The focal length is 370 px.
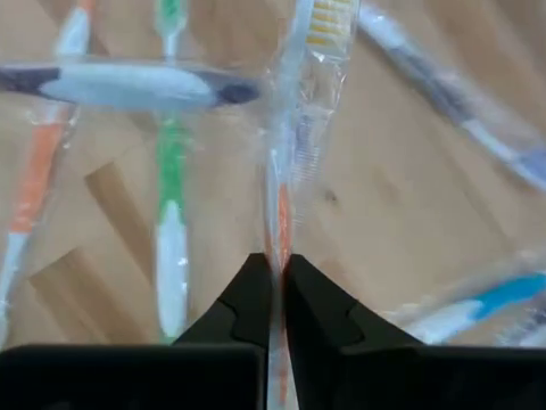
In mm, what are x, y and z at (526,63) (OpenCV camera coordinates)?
(159, -89, 247)

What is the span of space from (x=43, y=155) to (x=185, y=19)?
0.324 ft

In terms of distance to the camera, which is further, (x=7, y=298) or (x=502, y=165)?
(x=502, y=165)

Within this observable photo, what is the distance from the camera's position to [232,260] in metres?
0.180

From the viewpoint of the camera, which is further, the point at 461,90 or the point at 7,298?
the point at 461,90

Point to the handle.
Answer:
(280, 232)

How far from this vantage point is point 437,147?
22.0 cm

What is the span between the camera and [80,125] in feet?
0.550

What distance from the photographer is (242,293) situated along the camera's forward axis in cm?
7.8

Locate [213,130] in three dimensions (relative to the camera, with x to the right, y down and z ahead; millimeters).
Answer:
(-31, -38, 186)

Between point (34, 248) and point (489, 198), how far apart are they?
0.243 metres

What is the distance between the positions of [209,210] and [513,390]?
15.3 cm

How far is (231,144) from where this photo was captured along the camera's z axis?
18.7 cm

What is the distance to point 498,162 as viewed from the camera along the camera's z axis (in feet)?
0.757

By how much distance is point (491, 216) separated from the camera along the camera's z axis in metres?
0.224

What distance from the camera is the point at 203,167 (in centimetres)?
18.2

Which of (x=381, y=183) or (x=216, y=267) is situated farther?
(x=381, y=183)

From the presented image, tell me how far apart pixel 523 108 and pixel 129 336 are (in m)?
0.262
